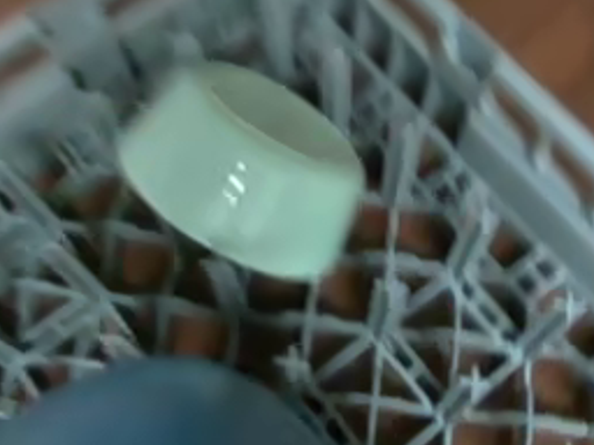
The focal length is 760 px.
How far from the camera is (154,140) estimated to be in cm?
31.7

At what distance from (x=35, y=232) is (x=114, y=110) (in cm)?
8.0

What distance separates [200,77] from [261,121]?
3.2 cm

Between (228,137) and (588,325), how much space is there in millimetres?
204

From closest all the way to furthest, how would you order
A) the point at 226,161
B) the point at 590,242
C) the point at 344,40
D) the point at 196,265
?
the point at 226,161, the point at 590,242, the point at 196,265, the point at 344,40

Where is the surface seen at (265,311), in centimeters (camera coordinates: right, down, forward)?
(-1.6, 4.6, 38.5)

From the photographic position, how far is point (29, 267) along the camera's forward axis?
15.91 inches

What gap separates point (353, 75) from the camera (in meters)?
0.430

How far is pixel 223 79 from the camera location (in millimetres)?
328

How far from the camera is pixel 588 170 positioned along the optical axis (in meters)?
0.329

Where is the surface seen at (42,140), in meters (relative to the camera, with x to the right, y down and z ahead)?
(-0.141, -0.046, 0.424)

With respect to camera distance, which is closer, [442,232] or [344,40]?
[442,232]

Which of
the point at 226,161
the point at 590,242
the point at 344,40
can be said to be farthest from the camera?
the point at 344,40

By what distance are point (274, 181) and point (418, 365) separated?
12.5cm

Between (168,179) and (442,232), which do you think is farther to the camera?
(442,232)

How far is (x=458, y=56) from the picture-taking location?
370 mm

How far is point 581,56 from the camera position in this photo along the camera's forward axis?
1.450ft

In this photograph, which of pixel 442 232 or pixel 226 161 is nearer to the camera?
pixel 226 161

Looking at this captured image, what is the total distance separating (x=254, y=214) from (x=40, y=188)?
170 mm

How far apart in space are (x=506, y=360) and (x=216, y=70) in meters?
0.196

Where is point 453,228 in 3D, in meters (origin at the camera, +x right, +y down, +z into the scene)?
(0.083, 0.003, 0.397)

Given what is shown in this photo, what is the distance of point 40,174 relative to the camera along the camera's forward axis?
42.7cm

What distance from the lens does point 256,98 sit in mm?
332
